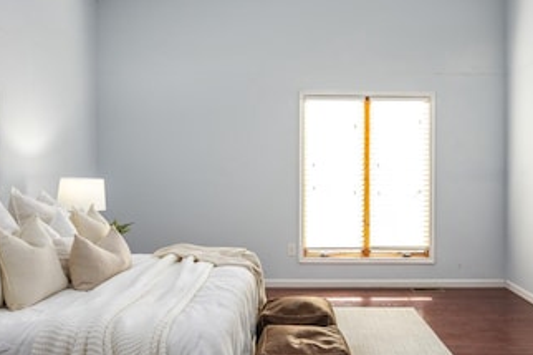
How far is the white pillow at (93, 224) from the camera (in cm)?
382.0
